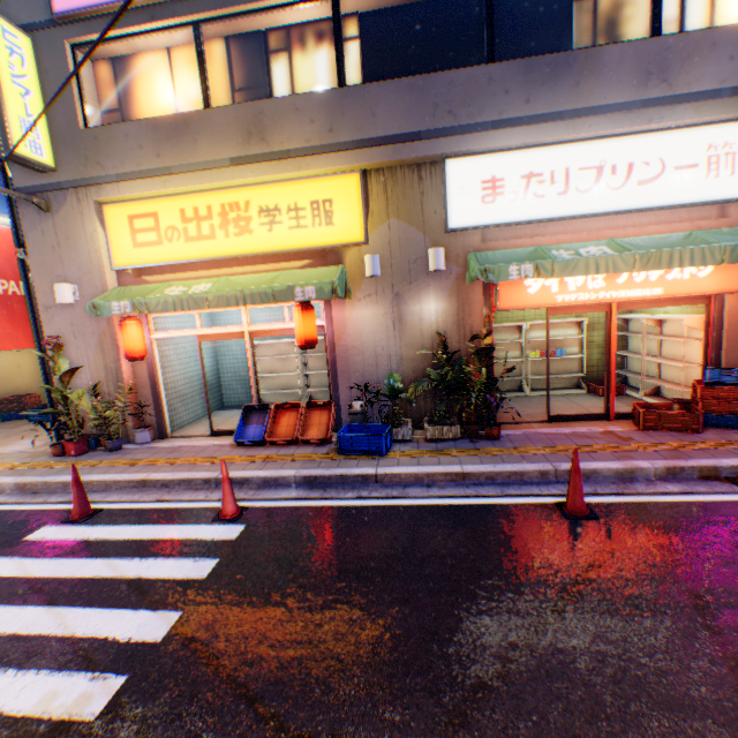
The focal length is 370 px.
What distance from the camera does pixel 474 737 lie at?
7.82ft

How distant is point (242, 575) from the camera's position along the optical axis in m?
4.09

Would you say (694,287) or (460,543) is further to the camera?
(694,287)

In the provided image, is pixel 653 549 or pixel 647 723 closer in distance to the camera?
pixel 647 723

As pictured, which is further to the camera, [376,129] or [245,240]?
[245,240]

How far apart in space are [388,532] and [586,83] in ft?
26.5

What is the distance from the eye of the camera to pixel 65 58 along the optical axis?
7.42 meters

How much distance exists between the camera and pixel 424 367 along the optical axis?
780cm

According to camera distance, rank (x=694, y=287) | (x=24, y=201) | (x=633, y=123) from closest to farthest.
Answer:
(x=633, y=123) → (x=694, y=287) → (x=24, y=201)

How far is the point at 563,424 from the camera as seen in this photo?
756cm

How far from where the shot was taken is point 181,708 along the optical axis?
271 centimetres

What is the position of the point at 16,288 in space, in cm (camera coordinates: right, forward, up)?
(-1254, 1313, 285)

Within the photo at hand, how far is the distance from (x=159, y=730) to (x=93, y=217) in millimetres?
8969

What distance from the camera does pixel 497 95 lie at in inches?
261

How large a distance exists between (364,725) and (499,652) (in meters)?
1.18

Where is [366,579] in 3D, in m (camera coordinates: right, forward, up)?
(-0.03, 3.89, -2.22)

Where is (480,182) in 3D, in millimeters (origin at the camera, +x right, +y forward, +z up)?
(2104, 6977, 3521)

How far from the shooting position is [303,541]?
4.64m

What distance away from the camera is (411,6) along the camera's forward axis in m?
7.14

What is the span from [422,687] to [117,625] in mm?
2925

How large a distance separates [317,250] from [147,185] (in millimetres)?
3761

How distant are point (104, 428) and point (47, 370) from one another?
7.06 feet

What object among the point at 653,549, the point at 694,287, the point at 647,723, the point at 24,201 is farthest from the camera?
the point at 24,201
